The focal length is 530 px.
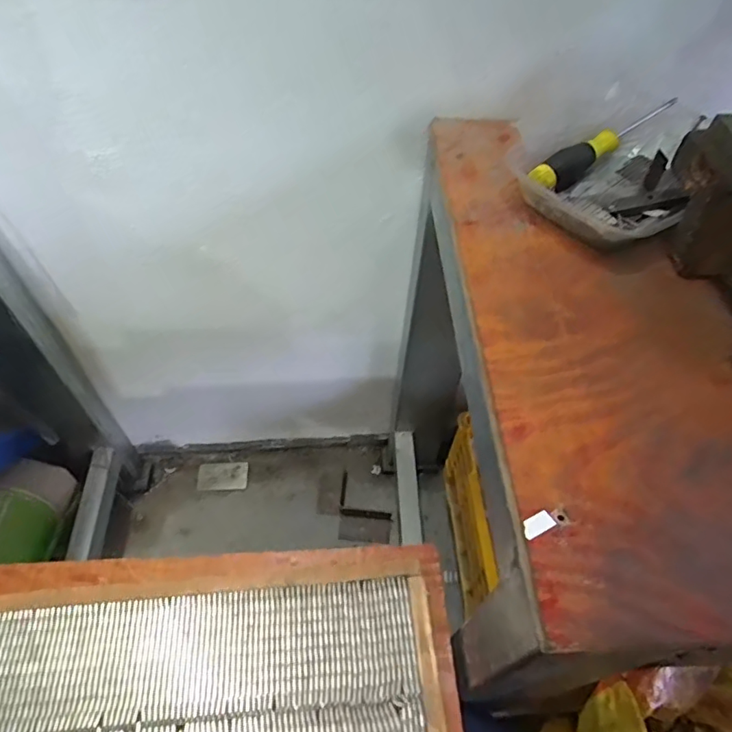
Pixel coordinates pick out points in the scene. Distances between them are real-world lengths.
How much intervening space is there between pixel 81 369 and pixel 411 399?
62.3cm

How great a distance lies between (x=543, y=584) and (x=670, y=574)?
7.1 cm

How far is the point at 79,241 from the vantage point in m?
0.651

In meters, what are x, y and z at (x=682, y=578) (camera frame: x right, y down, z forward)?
(0.170, 0.114, 0.282)

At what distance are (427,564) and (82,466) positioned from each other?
0.724 metres

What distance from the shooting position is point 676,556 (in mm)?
290

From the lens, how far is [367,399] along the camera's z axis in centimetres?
103.3

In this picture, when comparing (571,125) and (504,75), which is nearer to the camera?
(571,125)

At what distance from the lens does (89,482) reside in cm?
92.8

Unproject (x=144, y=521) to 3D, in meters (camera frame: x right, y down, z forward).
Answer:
(-0.440, 0.309, 1.048)

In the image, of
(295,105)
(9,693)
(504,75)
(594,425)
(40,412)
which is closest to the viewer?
(594,425)

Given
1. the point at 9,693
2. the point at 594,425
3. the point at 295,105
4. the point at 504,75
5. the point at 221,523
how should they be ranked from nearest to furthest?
the point at 594,425 < the point at 9,693 < the point at 504,75 < the point at 295,105 < the point at 221,523

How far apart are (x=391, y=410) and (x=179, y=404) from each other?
1.343 ft

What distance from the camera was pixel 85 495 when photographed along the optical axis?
3.020ft

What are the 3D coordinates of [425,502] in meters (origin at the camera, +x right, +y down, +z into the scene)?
(0.125, 0.284, 1.097)

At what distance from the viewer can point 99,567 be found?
0.495m

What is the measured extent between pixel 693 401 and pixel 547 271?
0.148 m

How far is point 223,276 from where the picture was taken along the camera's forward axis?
73.0cm

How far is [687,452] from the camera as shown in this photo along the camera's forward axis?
12.91 inches

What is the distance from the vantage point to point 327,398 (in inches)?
40.76

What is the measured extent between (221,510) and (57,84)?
0.809 metres

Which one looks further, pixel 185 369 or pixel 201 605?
pixel 185 369

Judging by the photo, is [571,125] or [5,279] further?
[5,279]
